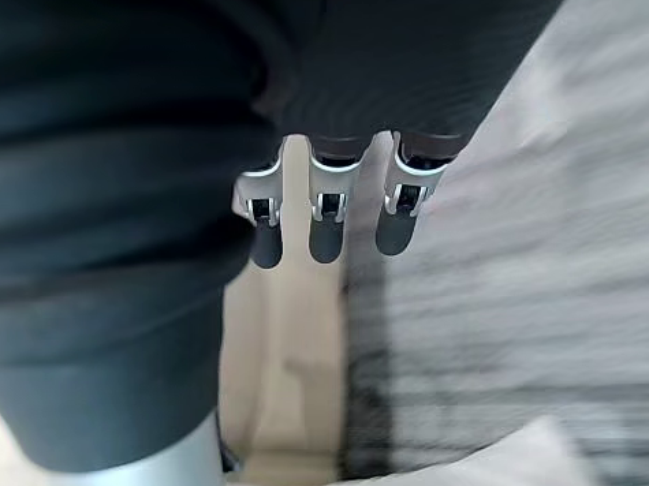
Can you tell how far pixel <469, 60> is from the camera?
Roughly 7.2 centimetres.
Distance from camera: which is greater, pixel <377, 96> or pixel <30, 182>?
Pixel <377, 96> is farther.
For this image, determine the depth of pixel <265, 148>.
The depth is 6.4 centimetres.
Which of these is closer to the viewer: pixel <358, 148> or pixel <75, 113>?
Pixel <75, 113>, it seems.
